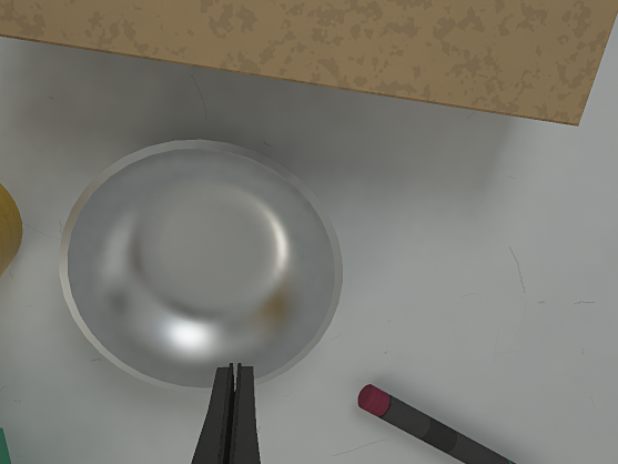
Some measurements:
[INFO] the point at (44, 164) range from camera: 8.6 inches.
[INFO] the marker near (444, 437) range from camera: 10.6 inches.
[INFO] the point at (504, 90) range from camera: 6.8 inches.
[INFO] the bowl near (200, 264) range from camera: 9.2 inches.
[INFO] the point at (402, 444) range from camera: 11.1 inches.
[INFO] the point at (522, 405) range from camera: 11.0 inches.
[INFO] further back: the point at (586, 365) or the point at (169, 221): The point at (586, 365).
